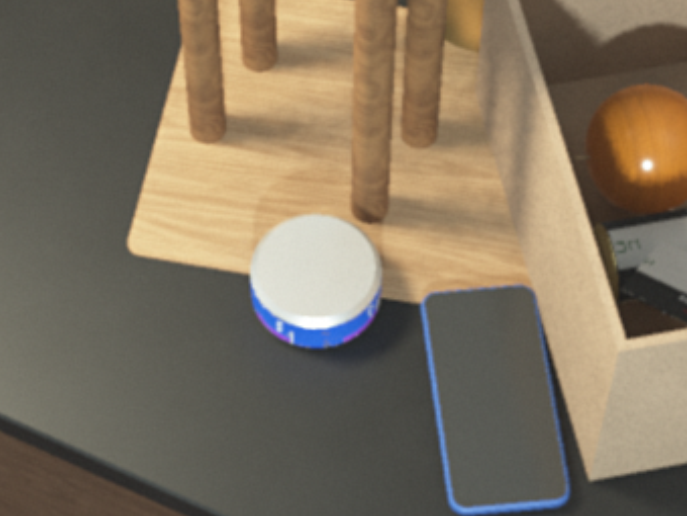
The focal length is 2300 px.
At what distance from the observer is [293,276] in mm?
1484

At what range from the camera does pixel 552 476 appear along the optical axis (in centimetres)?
144.4

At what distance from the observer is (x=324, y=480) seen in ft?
4.767

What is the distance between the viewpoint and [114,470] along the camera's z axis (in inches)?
57.47

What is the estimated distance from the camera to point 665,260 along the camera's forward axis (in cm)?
146.4

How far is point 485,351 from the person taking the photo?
1488mm
